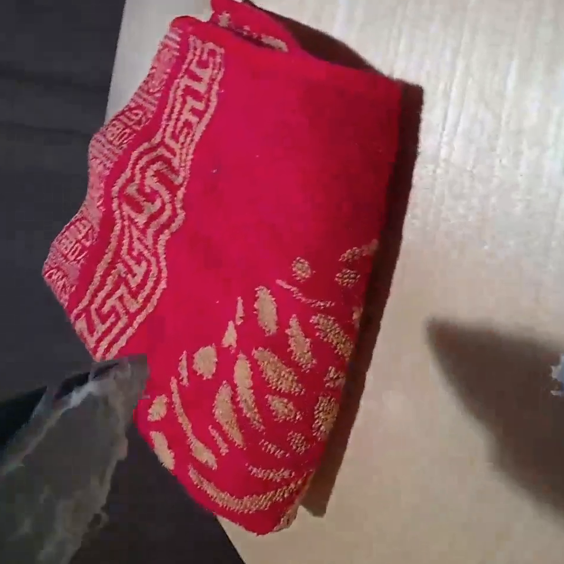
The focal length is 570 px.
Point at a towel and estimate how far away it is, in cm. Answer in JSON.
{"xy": [240, 249], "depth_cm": 20.0}
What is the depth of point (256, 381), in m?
0.189
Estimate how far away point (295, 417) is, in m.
0.188
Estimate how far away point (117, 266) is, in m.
0.265
